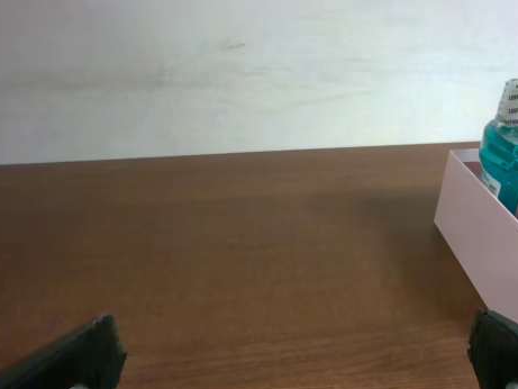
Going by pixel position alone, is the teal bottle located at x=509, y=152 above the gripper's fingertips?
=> Yes.
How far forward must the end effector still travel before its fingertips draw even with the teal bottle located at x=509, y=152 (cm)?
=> Moving straight along its axis, the tool tip reaches the level of the teal bottle located at x=509, y=152 after 21.9 centimeters.
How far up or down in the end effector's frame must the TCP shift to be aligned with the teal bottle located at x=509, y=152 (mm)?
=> The TCP, moving up or down in gripper coordinates to center on the teal bottle located at x=509, y=152, needs to go 22 millimeters down.
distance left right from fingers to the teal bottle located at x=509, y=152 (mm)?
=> Seen from the wrist camera, the teal bottle located at x=509, y=152 is offset from the fingertips by 174 millimeters right.
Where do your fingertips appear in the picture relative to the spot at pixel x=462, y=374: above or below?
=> In the picture, the fingertips are above the spot at pixel x=462, y=374.
